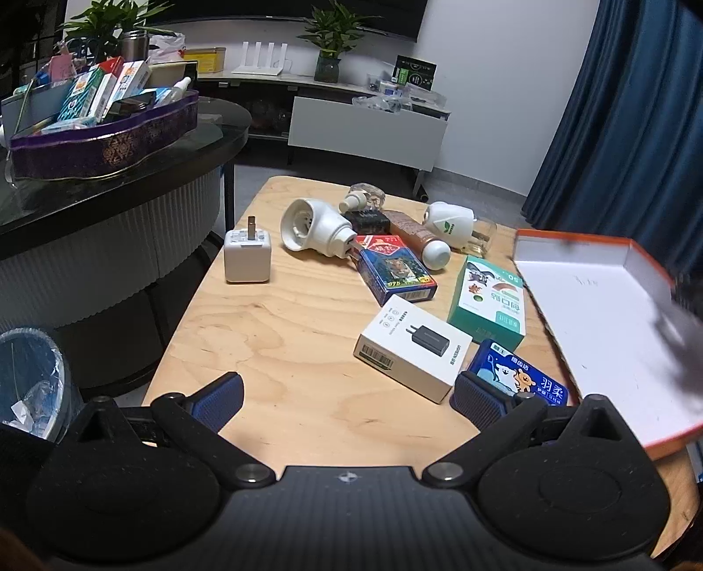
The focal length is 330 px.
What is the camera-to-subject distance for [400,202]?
0.456m

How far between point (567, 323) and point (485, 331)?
0.442 feet

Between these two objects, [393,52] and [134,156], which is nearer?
[134,156]

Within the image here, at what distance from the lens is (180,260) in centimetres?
49.2

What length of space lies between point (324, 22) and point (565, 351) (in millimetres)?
1417

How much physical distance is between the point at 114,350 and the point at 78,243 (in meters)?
0.295

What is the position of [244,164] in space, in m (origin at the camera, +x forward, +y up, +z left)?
(1.381, 0.633, 0.499)

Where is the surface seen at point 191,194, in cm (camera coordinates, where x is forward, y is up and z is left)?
(46.6, 17.2, 25.9)

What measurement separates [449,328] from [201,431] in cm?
20.7

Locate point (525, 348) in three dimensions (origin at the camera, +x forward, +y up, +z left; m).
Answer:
(0.278, -0.045, -0.165)

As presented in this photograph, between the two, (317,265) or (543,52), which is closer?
(317,265)

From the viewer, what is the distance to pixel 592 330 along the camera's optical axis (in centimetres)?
30.3

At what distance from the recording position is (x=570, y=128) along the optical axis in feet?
4.066

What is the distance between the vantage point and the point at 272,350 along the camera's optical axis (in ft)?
0.737

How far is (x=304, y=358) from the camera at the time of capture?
22.5cm

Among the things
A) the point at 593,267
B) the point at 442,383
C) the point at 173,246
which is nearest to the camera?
the point at 442,383

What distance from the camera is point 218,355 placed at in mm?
212

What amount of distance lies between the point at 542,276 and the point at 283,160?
140.5cm

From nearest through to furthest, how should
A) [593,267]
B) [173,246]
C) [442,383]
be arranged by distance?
[442,383], [593,267], [173,246]

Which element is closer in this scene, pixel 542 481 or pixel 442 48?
pixel 542 481

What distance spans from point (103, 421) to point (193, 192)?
48.5cm

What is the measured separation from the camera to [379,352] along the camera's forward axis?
22.4 centimetres

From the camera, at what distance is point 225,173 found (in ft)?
2.324
